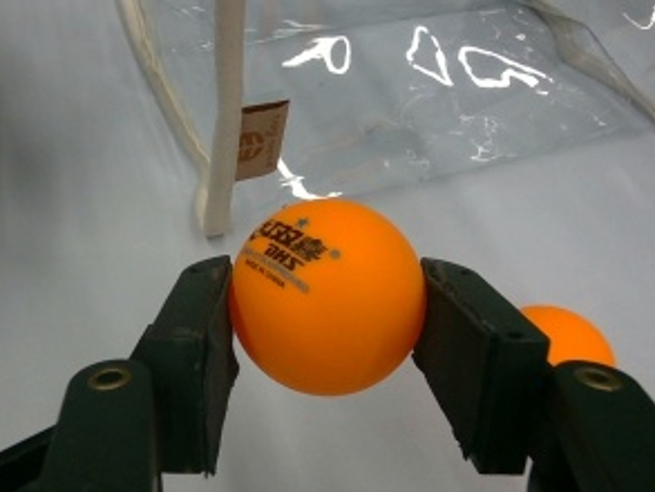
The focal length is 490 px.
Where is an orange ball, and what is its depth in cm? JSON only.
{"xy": [327, 280], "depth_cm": 7.0}
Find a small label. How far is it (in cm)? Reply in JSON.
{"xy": [264, 117], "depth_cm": 15.2}
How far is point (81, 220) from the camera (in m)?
0.198
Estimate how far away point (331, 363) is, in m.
0.073
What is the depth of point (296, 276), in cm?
7.1
